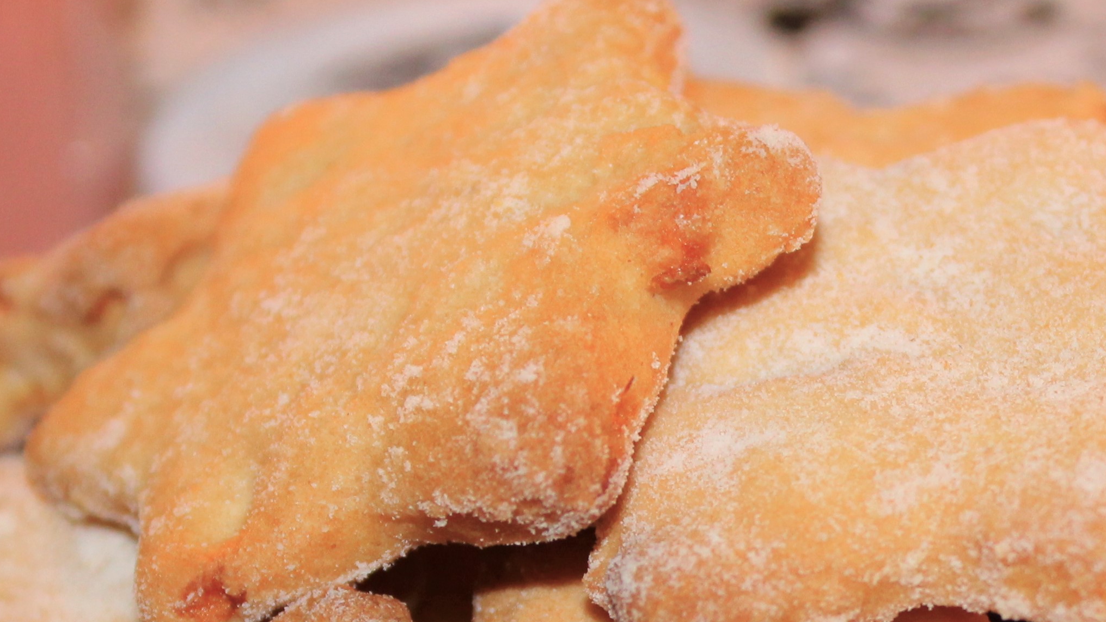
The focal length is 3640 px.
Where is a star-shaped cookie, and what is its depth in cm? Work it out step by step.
Location: (427, 316)
Edge pixels: (141, 531), (701, 113)
Apparent size = sqrt((701 - 141)^2 + (531 - 113)^2) = 699 px
Physical size: about 5.6 cm
Depth = focal length * physical size / apparent size = 3640 * 5.6 / 699 = 29.2 cm
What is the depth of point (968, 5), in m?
0.50
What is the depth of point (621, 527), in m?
0.28
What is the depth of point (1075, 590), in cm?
27.5
